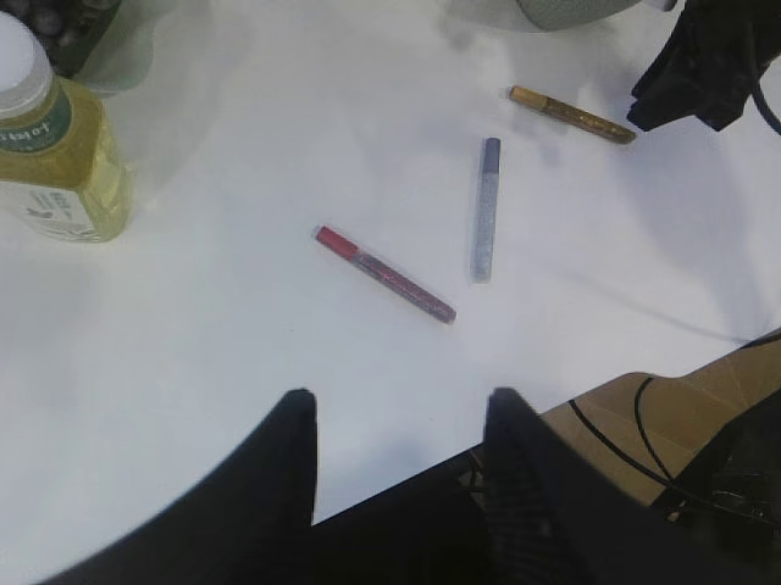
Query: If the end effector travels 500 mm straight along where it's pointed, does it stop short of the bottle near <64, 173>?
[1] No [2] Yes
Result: 1
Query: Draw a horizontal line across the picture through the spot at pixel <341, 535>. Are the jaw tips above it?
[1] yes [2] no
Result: 1
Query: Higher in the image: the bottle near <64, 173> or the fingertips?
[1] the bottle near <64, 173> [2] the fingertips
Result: 1
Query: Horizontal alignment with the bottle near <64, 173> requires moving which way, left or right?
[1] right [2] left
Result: 2
